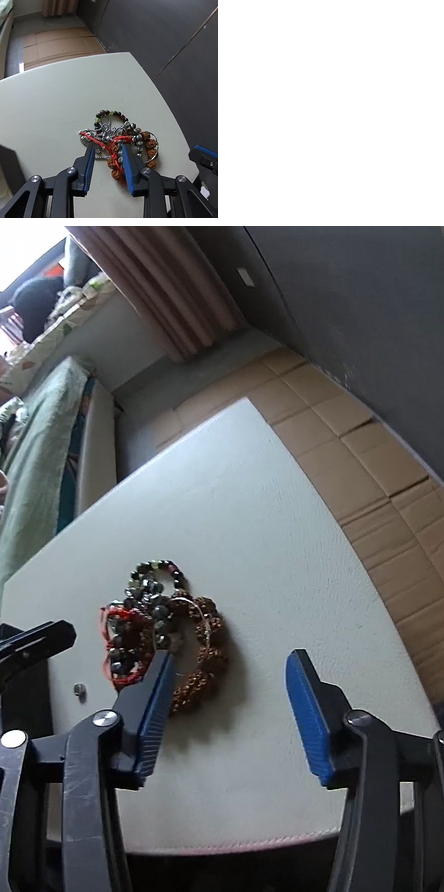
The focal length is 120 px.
| the table at (38,105) z distance from camera | 17 cm |
| the spot at pixel (113,30) z distance from camera | 80 cm |
| the spot at pixel (74,114) z distance from camera | 18 cm |
| the spot at pixel (206,163) z distance from camera | 10 cm |
| the spot at pixel (146,187) z distance from camera | 6 cm |
| the spot at pixel (57,156) z distance from camera | 15 cm |
